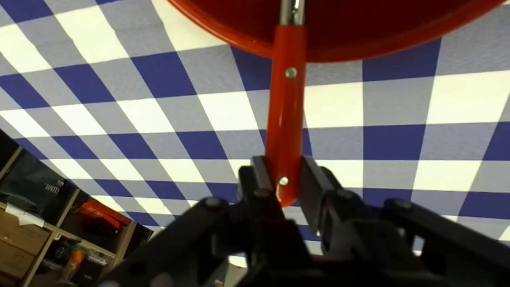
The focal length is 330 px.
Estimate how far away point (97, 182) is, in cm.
45.4
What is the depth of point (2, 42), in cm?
27.9
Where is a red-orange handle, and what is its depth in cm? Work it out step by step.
Pixel: (289, 52)
Endpoints: (268, 114), (302, 116)
Apparent span = sqrt((302 - 268)**2 + (116 - 114)**2) = 34 px
Real span ~ 1.6 cm
Depth = focal length * real span / apparent span = 330 * 1.6 / 34 = 15.5 cm
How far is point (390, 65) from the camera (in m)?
0.209
